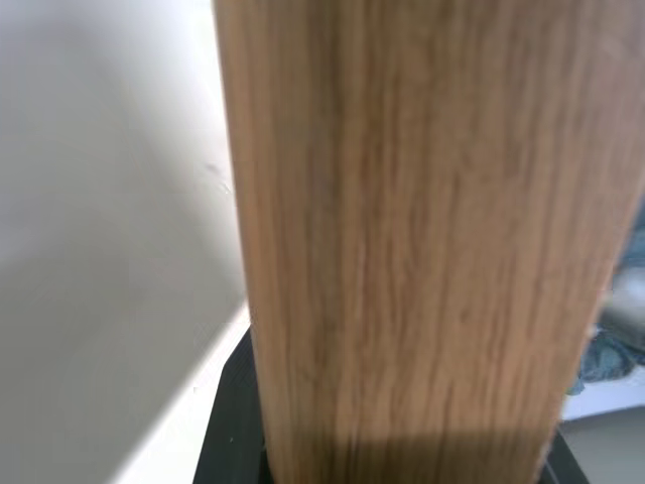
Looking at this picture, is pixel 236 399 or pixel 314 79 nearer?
pixel 314 79

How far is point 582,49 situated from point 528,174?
1.5cm

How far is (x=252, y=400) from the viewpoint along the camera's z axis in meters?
0.065

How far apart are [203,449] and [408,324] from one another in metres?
0.037

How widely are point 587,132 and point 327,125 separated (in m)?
0.031

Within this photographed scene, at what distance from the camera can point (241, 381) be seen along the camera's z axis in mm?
67

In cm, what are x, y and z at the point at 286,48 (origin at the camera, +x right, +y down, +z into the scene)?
(-0.4, -2.1, 4.3)

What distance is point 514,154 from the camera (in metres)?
0.050

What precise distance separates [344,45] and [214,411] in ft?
0.187

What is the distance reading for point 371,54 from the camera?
0.145 ft

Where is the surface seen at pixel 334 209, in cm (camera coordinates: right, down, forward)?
(0.1, -0.4, 5.0)

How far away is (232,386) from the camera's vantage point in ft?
0.219

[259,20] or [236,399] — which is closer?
[259,20]

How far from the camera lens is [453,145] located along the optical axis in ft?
0.159

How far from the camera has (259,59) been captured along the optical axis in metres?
0.044

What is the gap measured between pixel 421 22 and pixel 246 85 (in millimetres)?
21

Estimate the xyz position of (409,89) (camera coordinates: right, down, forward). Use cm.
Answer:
(1.0, -1.8, 4.6)

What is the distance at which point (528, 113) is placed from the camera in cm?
4.7

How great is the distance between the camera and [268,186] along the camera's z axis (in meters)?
0.050

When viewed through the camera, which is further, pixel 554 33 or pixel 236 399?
pixel 236 399
